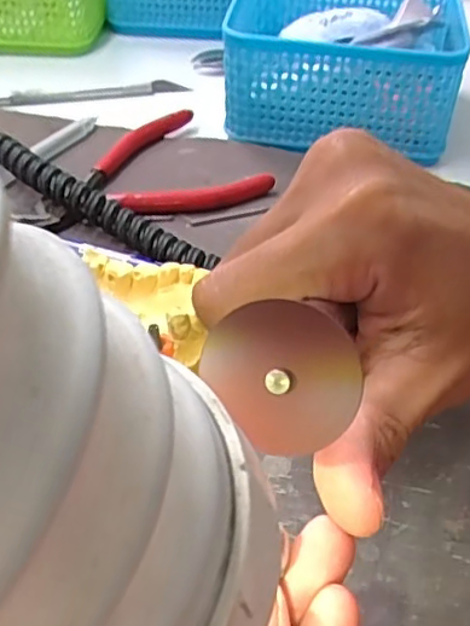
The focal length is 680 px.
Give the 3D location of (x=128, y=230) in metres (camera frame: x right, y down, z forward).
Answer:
(-0.049, -0.037, 0.322)

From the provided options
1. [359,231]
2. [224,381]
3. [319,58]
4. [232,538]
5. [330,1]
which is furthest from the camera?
[330,1]

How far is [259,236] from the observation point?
193mm

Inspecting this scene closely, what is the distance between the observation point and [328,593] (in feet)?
0.454

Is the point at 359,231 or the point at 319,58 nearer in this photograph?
the point at 359,231

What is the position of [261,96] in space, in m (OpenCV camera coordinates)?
(0.015, -0.116, 0.381)

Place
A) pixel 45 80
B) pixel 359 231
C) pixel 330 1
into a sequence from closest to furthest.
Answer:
1. pixel 359 231
2. pixel 330 1
3. pixel 45 80

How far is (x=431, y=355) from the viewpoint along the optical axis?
0.583 ft

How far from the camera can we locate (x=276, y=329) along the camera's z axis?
0.132 m

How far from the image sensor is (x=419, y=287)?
0.567 feet

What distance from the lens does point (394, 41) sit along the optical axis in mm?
381

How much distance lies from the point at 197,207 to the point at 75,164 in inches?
3.81

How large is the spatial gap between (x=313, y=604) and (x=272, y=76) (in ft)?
0.982

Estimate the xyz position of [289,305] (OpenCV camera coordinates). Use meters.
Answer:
(0.010, -0.001, 0.130)

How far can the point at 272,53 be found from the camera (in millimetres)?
364

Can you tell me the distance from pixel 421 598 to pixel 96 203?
226 mm

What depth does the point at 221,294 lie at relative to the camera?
0.581ft

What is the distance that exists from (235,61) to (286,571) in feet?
0.976

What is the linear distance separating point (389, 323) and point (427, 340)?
0.011 m

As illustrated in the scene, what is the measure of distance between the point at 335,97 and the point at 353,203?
22.6 centimetres

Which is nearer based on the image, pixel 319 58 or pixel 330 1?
pixel 319 58

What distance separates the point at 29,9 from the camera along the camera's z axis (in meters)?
0.479

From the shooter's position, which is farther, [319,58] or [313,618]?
[319,58]
